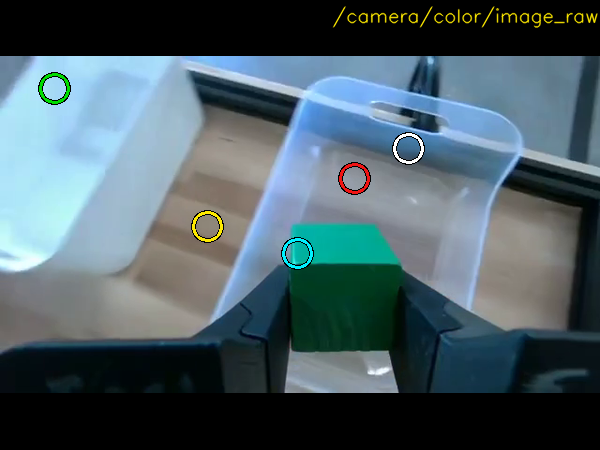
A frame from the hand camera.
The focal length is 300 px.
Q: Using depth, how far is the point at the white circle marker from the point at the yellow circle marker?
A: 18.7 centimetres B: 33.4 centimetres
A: A
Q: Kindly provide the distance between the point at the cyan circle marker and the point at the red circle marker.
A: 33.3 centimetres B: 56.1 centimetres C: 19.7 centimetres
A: C
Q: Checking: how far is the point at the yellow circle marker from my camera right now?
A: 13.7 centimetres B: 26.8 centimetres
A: B
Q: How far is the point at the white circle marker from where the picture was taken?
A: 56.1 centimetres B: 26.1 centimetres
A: B
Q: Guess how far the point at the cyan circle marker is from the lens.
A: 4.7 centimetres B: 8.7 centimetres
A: B
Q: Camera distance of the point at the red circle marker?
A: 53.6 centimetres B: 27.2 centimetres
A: B
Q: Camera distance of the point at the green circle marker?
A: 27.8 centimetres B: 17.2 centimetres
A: A
